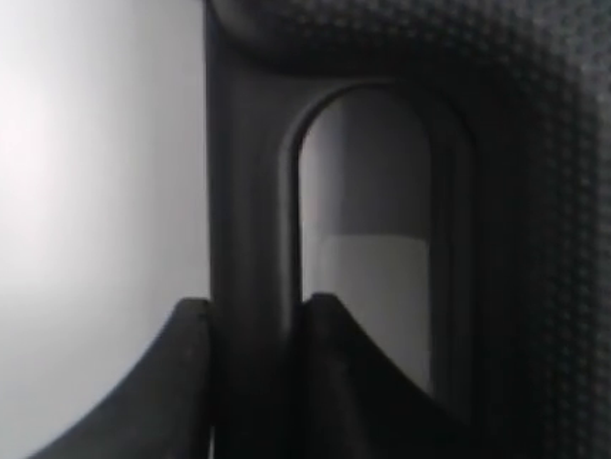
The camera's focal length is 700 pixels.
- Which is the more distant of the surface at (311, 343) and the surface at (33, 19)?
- The surface at (33, 19).
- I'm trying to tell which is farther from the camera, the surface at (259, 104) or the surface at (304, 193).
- The surface at (304, 193).
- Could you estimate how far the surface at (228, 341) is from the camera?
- About 10.3 cm.
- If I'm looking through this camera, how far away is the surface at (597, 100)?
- About 8.5 cm.
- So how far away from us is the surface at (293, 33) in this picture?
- About 8.5 cm.
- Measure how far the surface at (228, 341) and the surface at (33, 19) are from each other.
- About 7.9 cm.
